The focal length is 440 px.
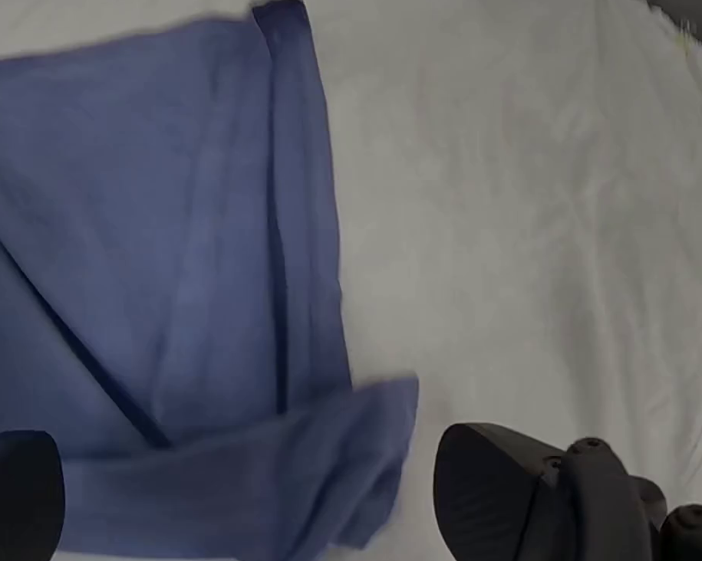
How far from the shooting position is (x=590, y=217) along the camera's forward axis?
0.269 m

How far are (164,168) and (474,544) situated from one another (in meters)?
0.264

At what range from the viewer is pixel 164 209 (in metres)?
0.241

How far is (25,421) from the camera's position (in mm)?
164

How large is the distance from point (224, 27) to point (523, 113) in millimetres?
283

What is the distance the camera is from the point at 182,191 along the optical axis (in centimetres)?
25.0

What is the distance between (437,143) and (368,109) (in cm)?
5.8

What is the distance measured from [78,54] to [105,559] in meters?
0.433

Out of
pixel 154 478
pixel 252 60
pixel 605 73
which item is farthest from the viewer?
pixel 605 73

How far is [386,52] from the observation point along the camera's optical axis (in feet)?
1.166

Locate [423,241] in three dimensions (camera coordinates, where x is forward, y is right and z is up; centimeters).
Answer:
(24.8, 4.1, 2.1)

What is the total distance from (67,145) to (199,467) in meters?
0.248

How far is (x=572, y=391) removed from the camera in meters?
0.207

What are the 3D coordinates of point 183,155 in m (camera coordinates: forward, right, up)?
(0.265, -0.109, 0.082)

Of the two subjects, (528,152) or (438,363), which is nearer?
(438,363)

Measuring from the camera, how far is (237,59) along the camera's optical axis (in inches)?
12.87

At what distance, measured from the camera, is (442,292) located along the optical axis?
0.232 metres

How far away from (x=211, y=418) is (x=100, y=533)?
72 millimetres

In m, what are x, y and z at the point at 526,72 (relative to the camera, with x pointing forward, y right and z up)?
(0.353, 0.169, 0.181)

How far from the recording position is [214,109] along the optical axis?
29.3cm

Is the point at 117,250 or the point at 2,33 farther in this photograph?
the point at 2,33

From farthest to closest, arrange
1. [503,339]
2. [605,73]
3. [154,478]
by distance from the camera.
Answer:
[605,73] > [503,339] > [154,478]
